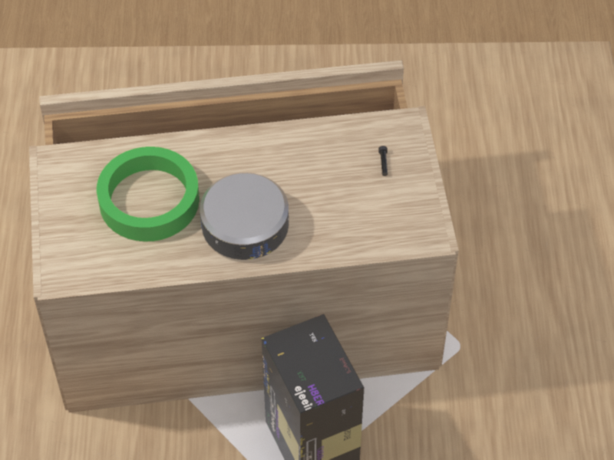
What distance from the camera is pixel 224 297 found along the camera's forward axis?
1.427m

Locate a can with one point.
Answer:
[244,216]

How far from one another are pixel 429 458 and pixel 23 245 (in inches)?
20.76

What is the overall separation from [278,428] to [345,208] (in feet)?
0.789

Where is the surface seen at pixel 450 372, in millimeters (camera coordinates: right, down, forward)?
(156, 155, 1598)

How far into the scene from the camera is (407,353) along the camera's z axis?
5.127ft

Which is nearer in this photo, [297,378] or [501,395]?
[297,378]

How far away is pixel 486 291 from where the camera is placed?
1658mm

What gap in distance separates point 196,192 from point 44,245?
0.510ft

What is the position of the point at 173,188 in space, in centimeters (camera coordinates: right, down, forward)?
(-13.2, -4.1, 146.5)

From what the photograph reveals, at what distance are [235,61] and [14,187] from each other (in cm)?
32.2

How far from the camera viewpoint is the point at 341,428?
143.9cm

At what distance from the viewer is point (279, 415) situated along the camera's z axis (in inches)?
58.03

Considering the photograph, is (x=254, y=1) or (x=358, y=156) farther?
(x=254, y=1)

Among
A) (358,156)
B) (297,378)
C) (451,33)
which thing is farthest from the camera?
(451,33)

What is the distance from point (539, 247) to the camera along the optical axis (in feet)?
5.556

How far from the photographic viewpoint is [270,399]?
1.492 metres

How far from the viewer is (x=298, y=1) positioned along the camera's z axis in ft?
10.540
